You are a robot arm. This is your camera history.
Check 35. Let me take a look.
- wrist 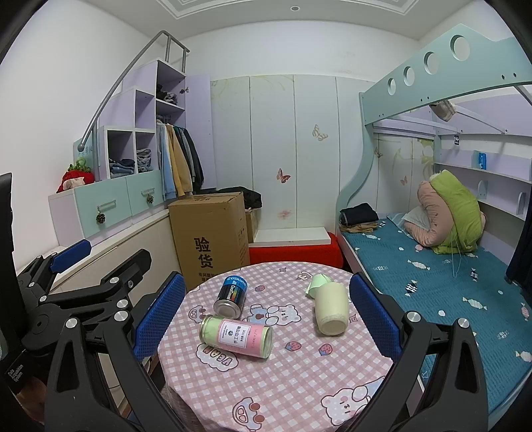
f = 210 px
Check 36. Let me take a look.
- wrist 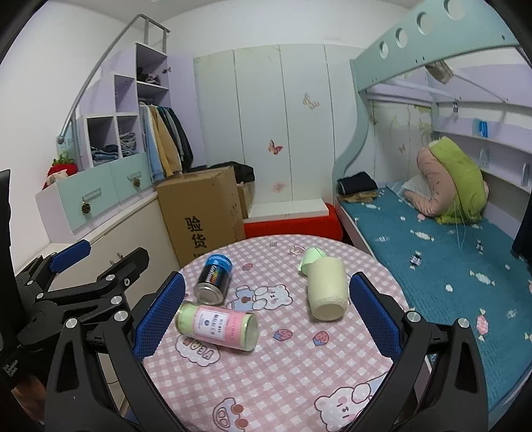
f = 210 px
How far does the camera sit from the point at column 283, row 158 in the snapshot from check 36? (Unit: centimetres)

174.1 cm

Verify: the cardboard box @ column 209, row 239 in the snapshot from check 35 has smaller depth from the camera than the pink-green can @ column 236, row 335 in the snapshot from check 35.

No

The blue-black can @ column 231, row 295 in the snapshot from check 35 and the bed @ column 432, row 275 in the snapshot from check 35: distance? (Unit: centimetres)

115.0 cm

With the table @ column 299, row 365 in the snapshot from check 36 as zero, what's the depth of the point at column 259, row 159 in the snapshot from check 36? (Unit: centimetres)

150.3 cm

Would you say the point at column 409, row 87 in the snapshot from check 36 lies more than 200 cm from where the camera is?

No

